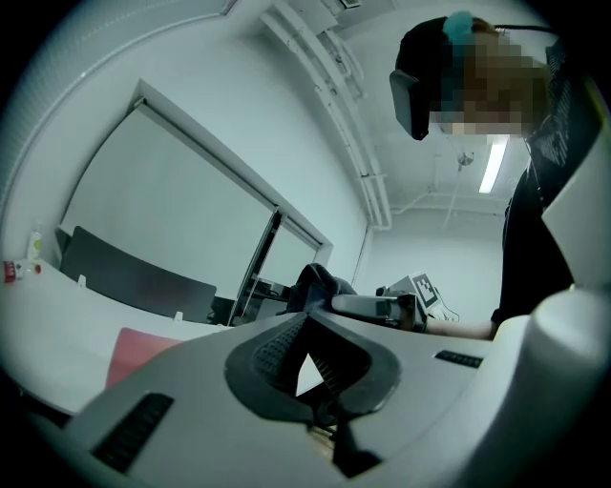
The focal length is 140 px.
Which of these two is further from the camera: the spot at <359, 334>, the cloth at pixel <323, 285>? cloth at pixel <323, 285>
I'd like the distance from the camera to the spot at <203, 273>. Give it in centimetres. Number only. 98.9
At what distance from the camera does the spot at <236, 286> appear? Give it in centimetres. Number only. 119.2
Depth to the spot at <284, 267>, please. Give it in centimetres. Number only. 163.3
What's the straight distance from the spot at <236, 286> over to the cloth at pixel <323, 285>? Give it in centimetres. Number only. 123.3
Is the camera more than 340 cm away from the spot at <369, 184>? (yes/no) no
